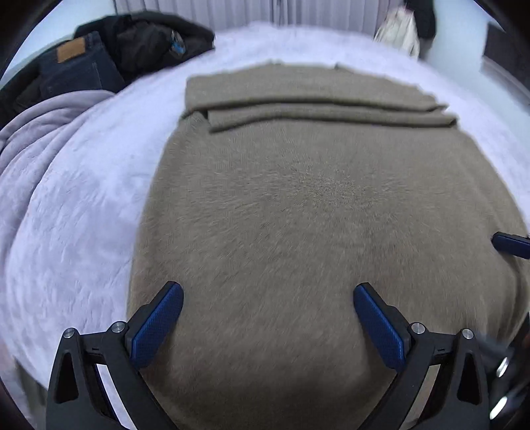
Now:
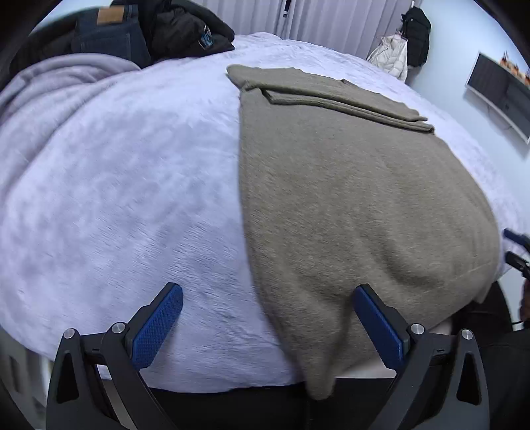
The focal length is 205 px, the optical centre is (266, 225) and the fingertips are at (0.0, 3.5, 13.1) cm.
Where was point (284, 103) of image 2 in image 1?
[227, 126]
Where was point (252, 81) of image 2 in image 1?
[191, 104]
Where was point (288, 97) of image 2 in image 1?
[236, 115]
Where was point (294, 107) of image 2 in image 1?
[243, 129]
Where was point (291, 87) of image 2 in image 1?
[242, 98]
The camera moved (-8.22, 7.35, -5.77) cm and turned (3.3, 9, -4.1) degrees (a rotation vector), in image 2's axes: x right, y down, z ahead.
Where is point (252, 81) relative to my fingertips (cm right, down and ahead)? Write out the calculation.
In image 1: (191, 104)
Lens distortion: too large to triangulate
Estimated depth ≈ 24.3 cm
Right of the camera ≈ -2.0 cm
Down from the camera ≈ -20.9 cm
Offset = (right, down, depth) - fingertips = (-2.0, -20.9, 24.3) - (0.0, 3.5, 13.1) = (-2.0, -24.4, 11.2) cm
Is that point where the fingertips would close? no
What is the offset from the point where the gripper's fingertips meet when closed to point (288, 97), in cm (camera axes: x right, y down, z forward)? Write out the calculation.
In image 1: (236, 115)
Lens distortion: too large to triangulate
Estimated depth ≈ 24.1 cm
Right of the camera ≈ 3.0 cm
Down from the camera ≈ -17.8 cm
Offset = (right, down, depth) - fingertips = (3.0, -17.8, 24.1) - (0.0, 3.5, 13.1) = (3.0, -21.3, 11.0) cm
Is that point where the fingertips would close? no
